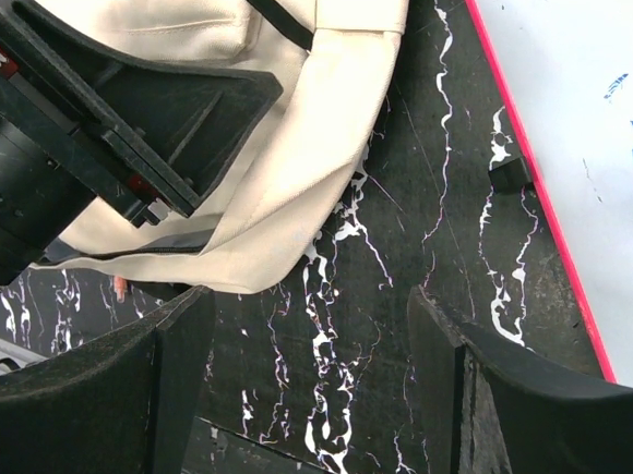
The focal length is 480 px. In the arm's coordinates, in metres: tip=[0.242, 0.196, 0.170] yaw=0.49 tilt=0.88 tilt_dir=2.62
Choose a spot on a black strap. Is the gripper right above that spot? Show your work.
Black strap: at (293, 29)
Where the gripper would land: (461, 234)
Error right in the image ≈ -0.077 m
Error up in the image ≈ 0.113 m
Image right, in the arm's axes = (cos(yaw), sin(yaw)) = (cos(0.49), sin(0.49)) = (0.882, 0.471)
Image up, in the arm's axes = (-sin(yaw), cos(yaw)) = (-0.471, 0.882)
Move = error right * image right + error up * image up = -0.077 * (0.882, 0.471) + 0.113 * (-0.471, 0.882) = (-0.121, 0.063) m
Target = tip + move = (0.242, 0.196) + (-0.121, 0.063) = (0.121, 0.259) m
Distance to move = sqrt((-0.121)^2 + 0.063^2) = 0.136 m
Lined up (within 0.02 m)? 0.136 >= 0.02, so no
